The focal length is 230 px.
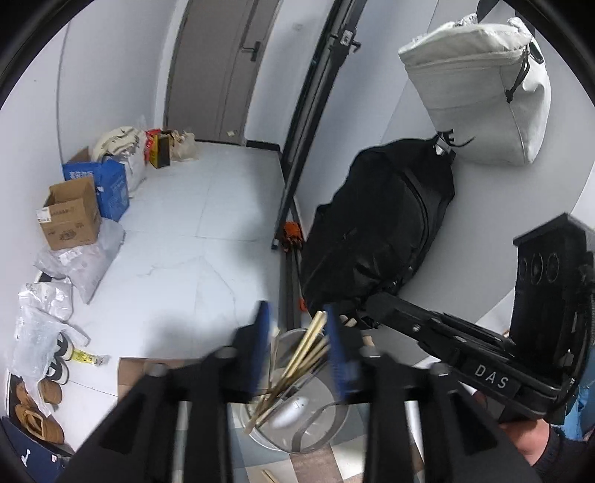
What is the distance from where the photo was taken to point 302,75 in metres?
1.658

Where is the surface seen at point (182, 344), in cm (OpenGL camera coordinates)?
(-39.5, -31.5, -67.2)

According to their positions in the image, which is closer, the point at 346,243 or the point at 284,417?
the point at 284,417

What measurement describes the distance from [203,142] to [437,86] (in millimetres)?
2247

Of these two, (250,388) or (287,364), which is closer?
(250,388)

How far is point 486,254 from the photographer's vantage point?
0.909 ft

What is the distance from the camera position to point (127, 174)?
95.3 centimetres

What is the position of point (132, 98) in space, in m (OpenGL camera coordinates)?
(-1.219, 1.155, -1.066)

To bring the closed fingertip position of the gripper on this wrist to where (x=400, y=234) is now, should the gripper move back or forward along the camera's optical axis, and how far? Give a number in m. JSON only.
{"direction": "forward", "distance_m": 0.201}

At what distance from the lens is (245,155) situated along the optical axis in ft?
6.349

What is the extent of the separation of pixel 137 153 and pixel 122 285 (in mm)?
768

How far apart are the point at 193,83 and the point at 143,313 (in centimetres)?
204.2

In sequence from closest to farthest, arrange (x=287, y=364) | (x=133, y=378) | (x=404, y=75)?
(x=287, y=364) → (x=133, y=378) → (x=404, y=75)

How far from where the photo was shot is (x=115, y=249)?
79.0 cm

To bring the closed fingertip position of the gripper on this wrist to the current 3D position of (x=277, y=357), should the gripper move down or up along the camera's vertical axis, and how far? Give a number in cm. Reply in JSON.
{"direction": "down", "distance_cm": 5.8}

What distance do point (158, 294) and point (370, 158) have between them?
85.3 centimetres

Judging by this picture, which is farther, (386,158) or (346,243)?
(346,243)

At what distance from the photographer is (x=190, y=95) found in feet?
5.327

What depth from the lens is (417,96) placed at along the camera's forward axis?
16.33 inches

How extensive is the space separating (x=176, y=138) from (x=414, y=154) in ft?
5.745

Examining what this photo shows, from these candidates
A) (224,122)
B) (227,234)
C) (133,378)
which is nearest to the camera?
(133,378)

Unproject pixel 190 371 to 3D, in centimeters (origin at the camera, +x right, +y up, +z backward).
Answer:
(-4.0, -4.4, -7.1)

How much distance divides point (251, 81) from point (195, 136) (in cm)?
78.4

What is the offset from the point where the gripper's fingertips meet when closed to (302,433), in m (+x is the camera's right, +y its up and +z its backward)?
(0.006, -0.143, -0.043)

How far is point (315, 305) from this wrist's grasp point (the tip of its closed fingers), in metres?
0.417

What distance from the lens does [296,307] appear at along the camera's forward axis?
0.891m

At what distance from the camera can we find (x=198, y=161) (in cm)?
162.9
